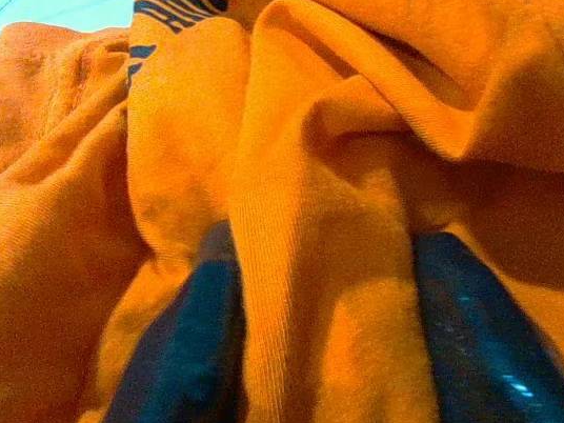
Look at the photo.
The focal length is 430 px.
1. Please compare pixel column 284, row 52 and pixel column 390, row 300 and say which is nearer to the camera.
pixel column 390, row 300
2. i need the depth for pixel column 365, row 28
9.0 cm
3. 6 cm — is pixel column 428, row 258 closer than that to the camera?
no
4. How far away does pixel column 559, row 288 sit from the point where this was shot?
8.1 cm
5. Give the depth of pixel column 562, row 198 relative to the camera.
8.6 cm
